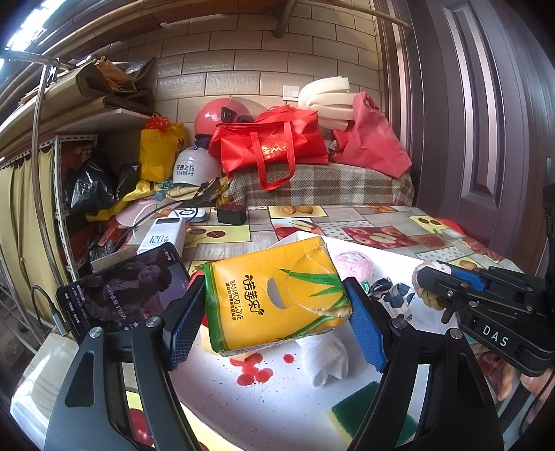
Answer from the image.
Operator: Tell me which of the pink plush seen at (353, 262) and the patterned cloth seen at (393, 295) is more distant from the lens. Use a full sentence.
Robot: Comparing how far the pink plush seen at (353, 262) and the patterned cloth seen at (393, 295) are from the camera, the farther is the pink plush.
Operator: Tell me which of the white tray seen at (264, 400) and the tissue pack seen at (275, 295) is more distant from the lens. Use a full sentence.
Robot: Comparing how far the white tray seen at (264, 400) and the tissue pack seen at (275, 295) are from the camera, the farther is the white tray.
Operator: Tell me which of the white cloth seen at (327, 355) and the phone seen at (121, 295) is more distant from the lens. Use a full sentence.
Robot: Comparing how far the white cloth seen at (327, 355) and the phone seen at (121, 295) are from the camera, the farther is the phone.
Operator: Tell me which of the spot at pixel (377, 61) and the spot at pixel (112, 216) is more distant from the lens. Use a full sentence.
Robot: Comparing how far the spot at pixel (377, 61) and the spot at pixel (112, 216) are from the camera, the farther is the spot at pixel (377, 61).
Operator: Tell me which of the spot at pixel (385, 90) and the spot at pixel (239, 290) is more distant from the lens. Use a full sentence.
Robot: Comparing how far the spot at pixel (385, 90) and the spot at pixel (239, 290) are from the camera, the farther is the spot at pixel (385, 90).
